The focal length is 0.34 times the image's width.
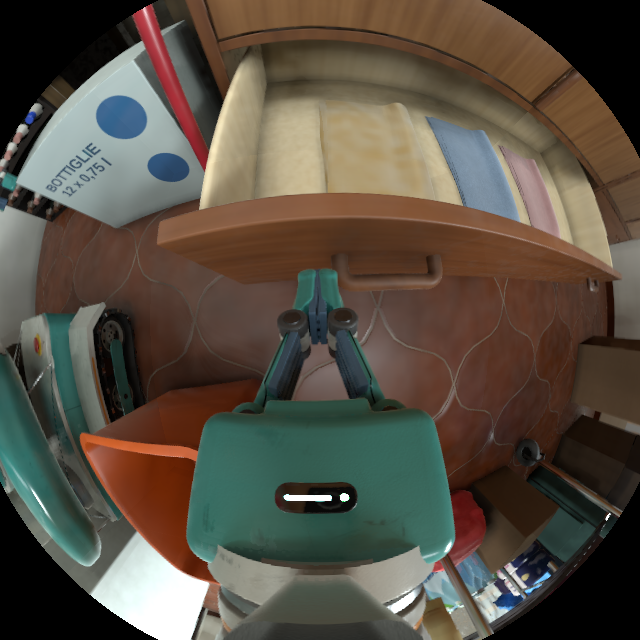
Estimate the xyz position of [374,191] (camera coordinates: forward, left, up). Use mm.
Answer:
(288, -85, 200)

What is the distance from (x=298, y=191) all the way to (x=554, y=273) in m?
0.500

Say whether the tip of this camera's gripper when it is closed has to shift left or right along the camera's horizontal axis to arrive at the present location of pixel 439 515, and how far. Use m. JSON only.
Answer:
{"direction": "right", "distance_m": 0.029}

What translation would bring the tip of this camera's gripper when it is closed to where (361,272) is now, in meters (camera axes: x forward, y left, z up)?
(0.145, -0.056, 0.048)

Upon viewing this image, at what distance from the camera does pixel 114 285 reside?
14.91 inches

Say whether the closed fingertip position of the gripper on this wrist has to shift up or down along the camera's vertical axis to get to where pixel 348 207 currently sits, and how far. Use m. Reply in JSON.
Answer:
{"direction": "up", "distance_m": 0.049}

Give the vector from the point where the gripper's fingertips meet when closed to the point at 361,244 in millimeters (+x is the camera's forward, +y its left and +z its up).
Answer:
(25, -34, 44)

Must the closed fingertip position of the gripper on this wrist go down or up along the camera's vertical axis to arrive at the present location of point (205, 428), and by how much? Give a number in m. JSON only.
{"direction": "down", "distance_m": 0.047}

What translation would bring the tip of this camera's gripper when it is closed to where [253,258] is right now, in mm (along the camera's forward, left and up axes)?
(41, 57, 38)

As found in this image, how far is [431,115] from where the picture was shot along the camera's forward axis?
0.294 meters

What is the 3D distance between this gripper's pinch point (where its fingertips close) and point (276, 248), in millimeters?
55

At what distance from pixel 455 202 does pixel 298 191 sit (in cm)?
28.0

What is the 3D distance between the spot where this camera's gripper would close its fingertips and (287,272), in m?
0.127

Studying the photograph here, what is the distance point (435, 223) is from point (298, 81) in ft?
1.768

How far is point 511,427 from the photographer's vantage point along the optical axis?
1.424 feet

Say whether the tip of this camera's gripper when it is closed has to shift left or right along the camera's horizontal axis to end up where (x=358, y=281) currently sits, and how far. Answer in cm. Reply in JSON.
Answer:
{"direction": "right", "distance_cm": 3.5}

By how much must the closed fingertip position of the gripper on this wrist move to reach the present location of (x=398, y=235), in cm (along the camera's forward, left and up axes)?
(0.4, -5.7, 4.5)

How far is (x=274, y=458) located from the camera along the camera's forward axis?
45 mm

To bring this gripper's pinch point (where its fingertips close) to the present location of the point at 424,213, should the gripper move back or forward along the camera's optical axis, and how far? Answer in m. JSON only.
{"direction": "back", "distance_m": 0.023}

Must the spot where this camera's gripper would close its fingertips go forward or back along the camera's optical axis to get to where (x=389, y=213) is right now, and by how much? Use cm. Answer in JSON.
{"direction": "back", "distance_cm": 2.4}
